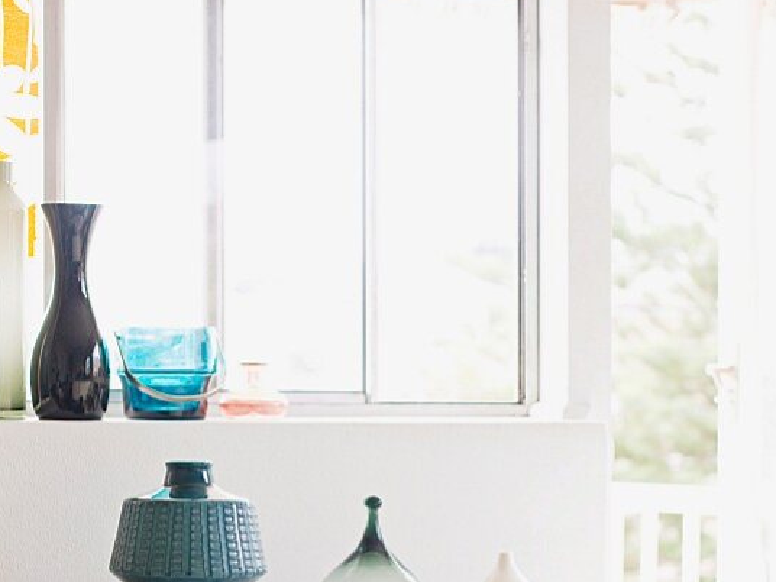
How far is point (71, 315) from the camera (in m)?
2.305
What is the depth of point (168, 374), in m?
2.369
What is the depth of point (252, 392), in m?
2.506
